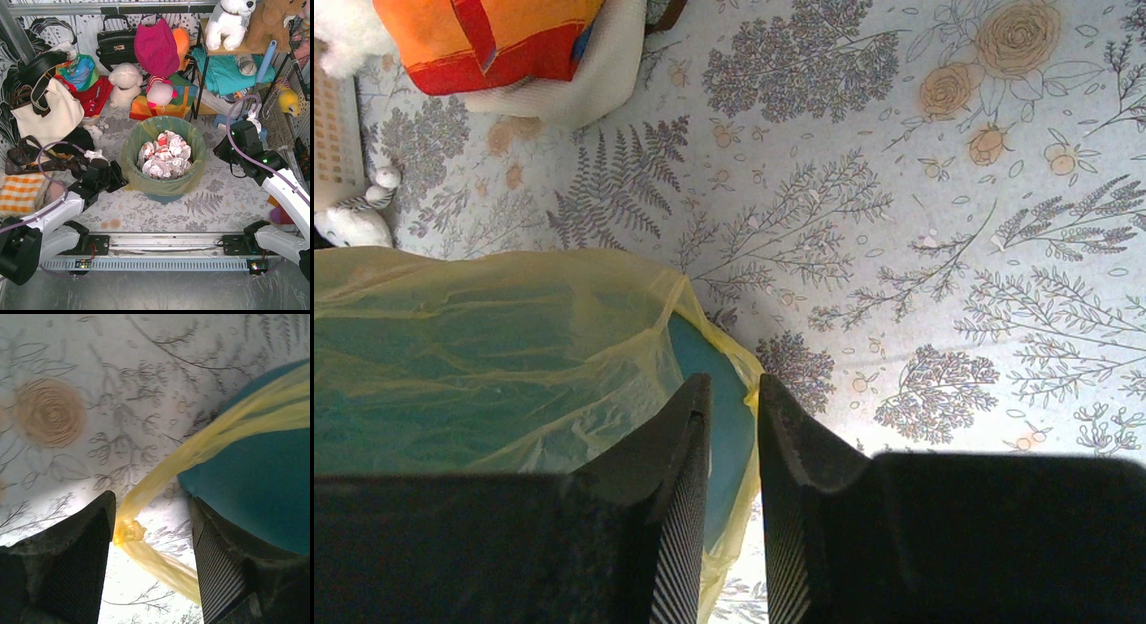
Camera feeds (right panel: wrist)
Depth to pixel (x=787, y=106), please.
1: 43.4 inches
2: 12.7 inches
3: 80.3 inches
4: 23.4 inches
2: 12.7 inches

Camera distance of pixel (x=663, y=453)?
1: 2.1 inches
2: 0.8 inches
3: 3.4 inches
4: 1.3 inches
3: 3.4 inches

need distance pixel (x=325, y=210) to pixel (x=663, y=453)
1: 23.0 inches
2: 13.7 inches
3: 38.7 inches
1: 23.0 inches

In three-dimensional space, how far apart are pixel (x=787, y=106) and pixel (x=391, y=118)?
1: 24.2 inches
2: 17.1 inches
2: 17.1 inches

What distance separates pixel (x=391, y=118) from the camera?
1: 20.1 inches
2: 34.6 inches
1: 20.1 inches

